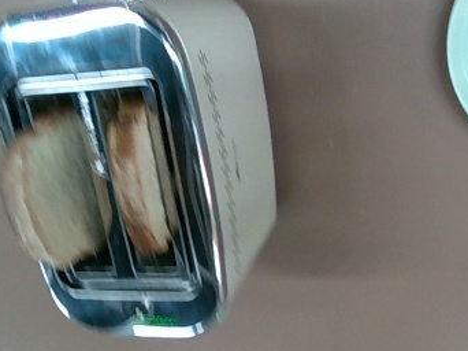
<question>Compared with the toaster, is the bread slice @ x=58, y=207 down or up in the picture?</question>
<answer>down</answer>
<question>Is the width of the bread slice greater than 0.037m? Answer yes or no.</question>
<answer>Yes</answer>
